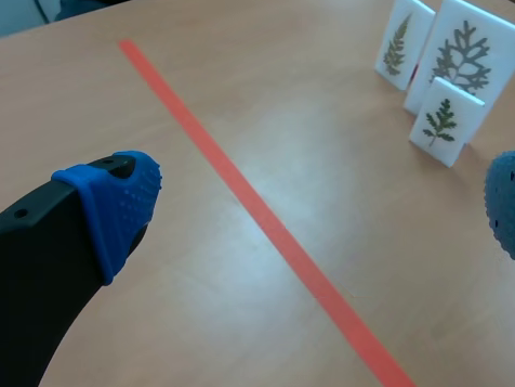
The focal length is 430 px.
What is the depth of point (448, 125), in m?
0.44
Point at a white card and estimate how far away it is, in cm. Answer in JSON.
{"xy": [411, 17], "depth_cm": 49.6}
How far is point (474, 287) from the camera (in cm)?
37.8
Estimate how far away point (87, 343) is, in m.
0.33
